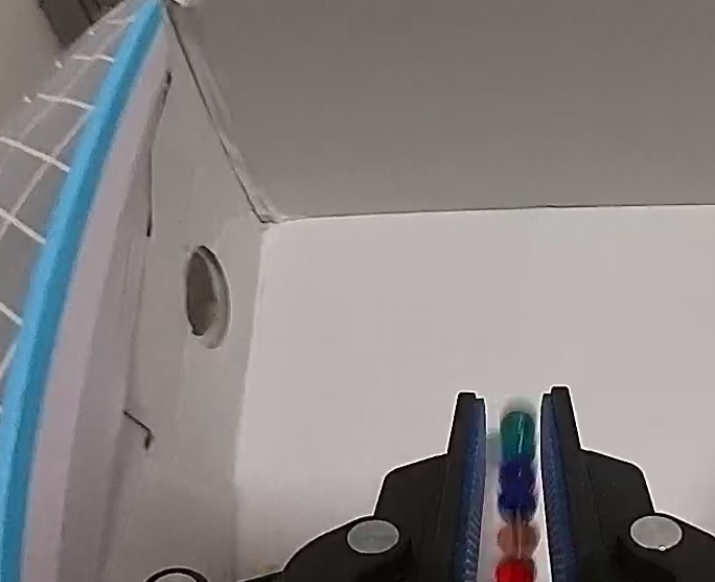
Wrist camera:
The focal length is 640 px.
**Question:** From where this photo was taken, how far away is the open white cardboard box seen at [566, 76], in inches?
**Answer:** 7.4 in

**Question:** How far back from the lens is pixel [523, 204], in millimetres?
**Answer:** 250 mm

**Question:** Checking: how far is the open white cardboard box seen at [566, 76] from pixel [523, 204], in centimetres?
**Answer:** 6.9 cm

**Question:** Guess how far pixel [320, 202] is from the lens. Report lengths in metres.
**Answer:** 0.255 m

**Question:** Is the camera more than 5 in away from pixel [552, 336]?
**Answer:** Yes

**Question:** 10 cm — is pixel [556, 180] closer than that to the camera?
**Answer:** No

